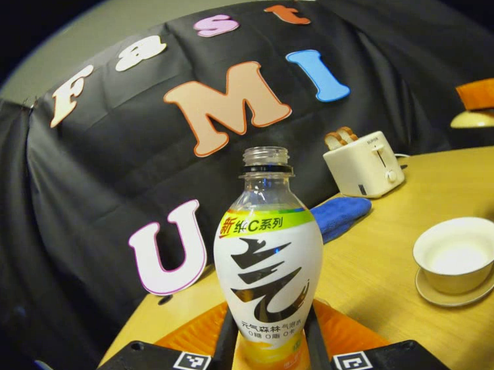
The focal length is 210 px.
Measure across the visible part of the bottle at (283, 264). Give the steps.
Physical span ≈ 5.2 cm
Endpoints: (214, 264), (321, 264)
Span in the image = 321 - 214 = 107 px
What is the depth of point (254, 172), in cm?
9.9
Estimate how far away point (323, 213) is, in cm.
46.2
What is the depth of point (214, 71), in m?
0.61
